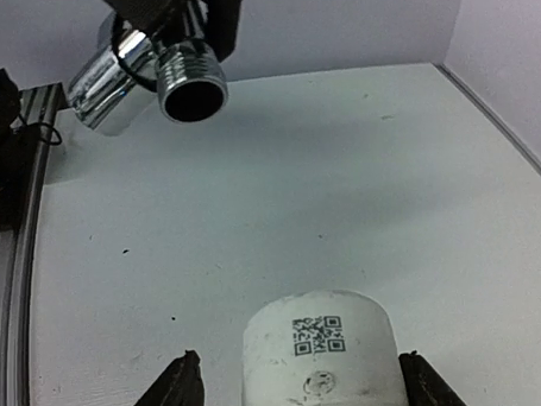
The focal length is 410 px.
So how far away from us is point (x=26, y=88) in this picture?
Around 23.6 in
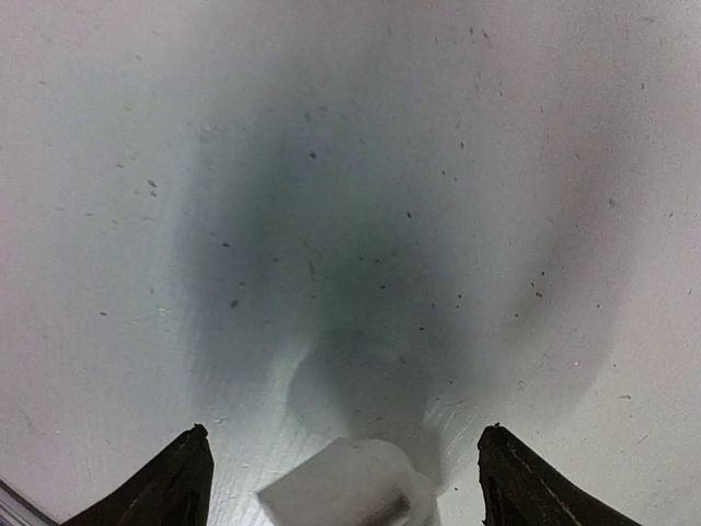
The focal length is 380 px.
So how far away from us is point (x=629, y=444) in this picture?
Around 4.4 in
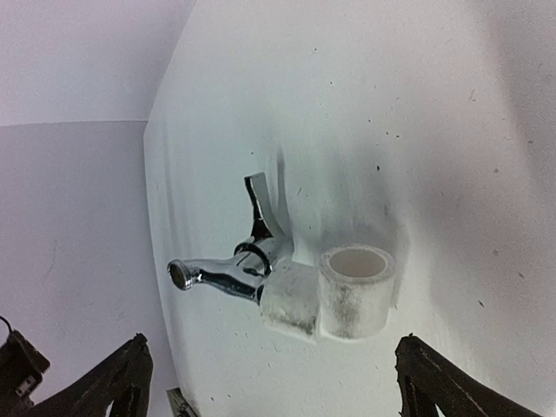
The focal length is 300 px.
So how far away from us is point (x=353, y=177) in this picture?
Around 5.8 in
